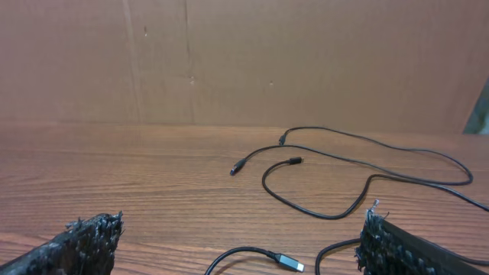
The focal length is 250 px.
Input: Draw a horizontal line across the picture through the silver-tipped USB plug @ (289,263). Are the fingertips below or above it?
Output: above
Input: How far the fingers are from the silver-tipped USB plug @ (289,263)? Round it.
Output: 22 centimetres
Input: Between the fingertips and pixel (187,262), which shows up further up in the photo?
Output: the fingertips
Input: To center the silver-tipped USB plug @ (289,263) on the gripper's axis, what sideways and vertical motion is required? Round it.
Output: 5 centimetres to the right, 17 centimetres down
